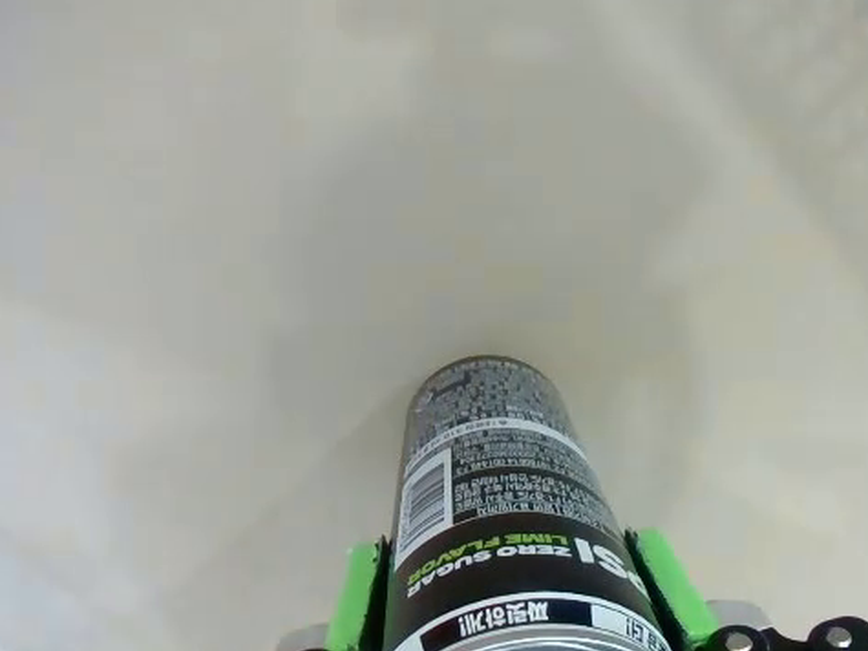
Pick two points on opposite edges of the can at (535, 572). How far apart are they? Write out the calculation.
True size: about 4.8 cm
Edge pixels: (390, 572), (635, 572)
Apparent size = 635 - 390 = 245 px
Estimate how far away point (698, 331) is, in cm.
23.3
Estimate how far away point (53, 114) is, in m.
0.182
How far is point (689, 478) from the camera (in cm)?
25.5
